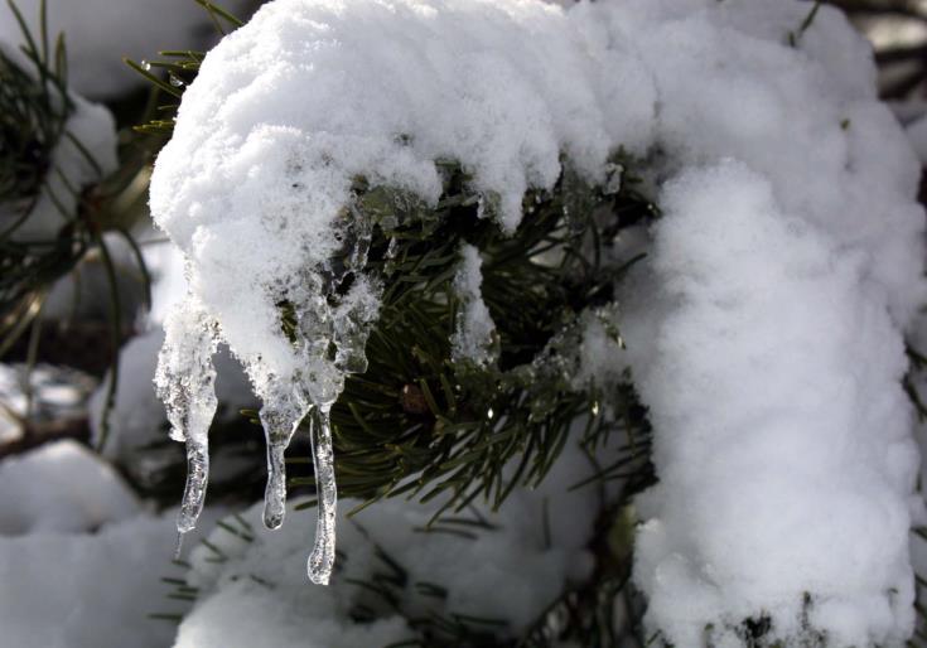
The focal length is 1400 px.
For the spot at (556, 368) versus the spot at (381, 131), the deeper object is the spot at (556, 368).
The z-distance from the camera to the long icicle located at (188, 399) is thirty-six centimetres.
The distance between the lens and the spot at (800, 477) is forty centimetres.
From where the picture was taken, the spot at (854, 552) is about forty centimetres away.
The Euclidean distance from the spot at (800, 477) to the long icicle located at (188, 399) measures seventeen centimetres.
Between the spot at (381, 131) and the spot at (556, 368), the distance is eleven centimetres.
